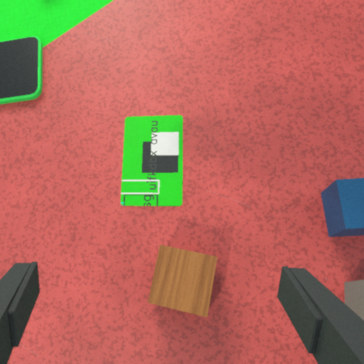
Tell me how far the end effector's fingertips are from the card.
a. 376 millimetres b. 196 millimetres
b.
Is the gripper currently to the right of the cube at x=183, y=280, so that it must move left?
a. No b. Yes
a.
To point my fingers straight at the cube at x=183, y=280, up or down in my image?
a. down b. up
a.
distance camera the cube at x=183, y=280
a. 269 millimetres b. 584 millimetres c. 124 millimetres d. 57 millimetres
a.
